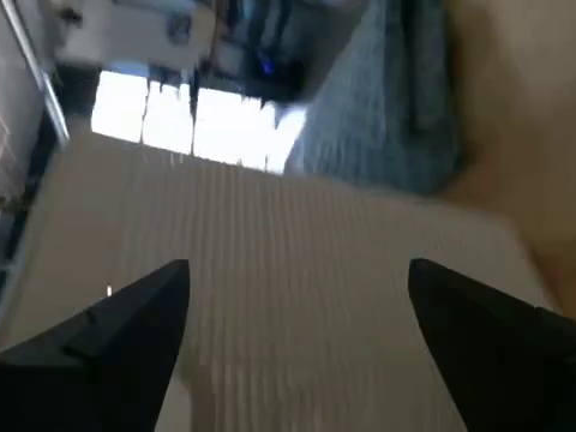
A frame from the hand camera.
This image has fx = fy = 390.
<question>Is pixel (492, 330) or pixel (432, 287) the nearer one? Tell me briefly.</question>
<answer>In the depth comparison of pixel (492, 330) and pixel (432, 287), the closer one is pixel (492, 330).</answer>
<question>Is pixel (465, 395) or pixel (118, 280) the nearer one? Tell me briefly.</question>
<answer>In the depth comparison of pixel (465, 395) and pixel (118, 280), the closer one is pixel (465, 395).</answer>
<question>Checking: how far is pixel (432, 287) from pixel (444, 355)? Tell me briefly.</question>
<answer>distance from pixel (432, 287) to pixel (444, 355) is roughly 0.6 in</answer>
<question>pixel (480, 343) further than 6 in from cam
(yes/no)</question>
<answer>no</answer>
<question>Pixel (439, 352): more than 8 in from the lens or not? (yes/no)</question>
<answer>no</answer>
<question>How far away from the viewer does pixel (444, 355) sit? Tell me briefly.</question>
<answer>The z-distance from the camera to pixel (444, 355) is 3.6 in.</answer>
